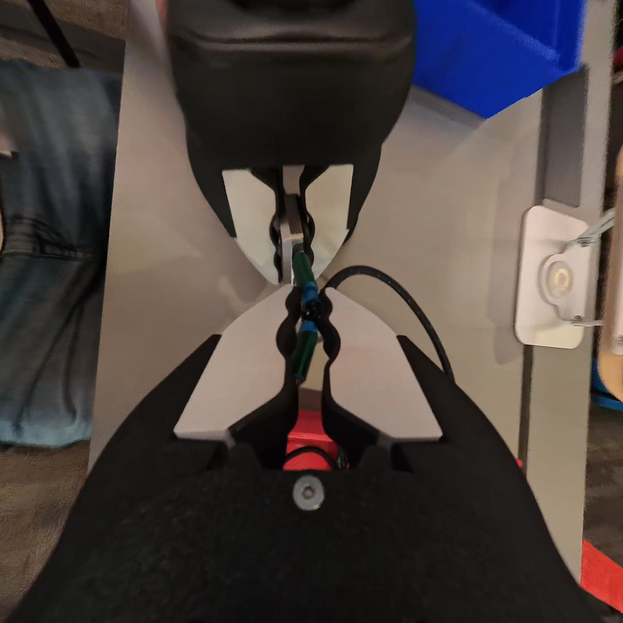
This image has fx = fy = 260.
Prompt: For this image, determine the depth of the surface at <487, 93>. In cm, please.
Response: It's about 34.8 cm away.

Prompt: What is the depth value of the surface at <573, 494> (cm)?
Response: 46.5 cm or so.

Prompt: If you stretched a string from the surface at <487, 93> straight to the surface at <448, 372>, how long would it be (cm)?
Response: Close to 37.4 cm.

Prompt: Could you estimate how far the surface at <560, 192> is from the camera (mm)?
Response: That's 451 mm.

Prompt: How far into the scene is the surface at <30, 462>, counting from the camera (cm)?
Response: Maybe 76.3 cm.

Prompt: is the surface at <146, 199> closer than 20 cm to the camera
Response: no

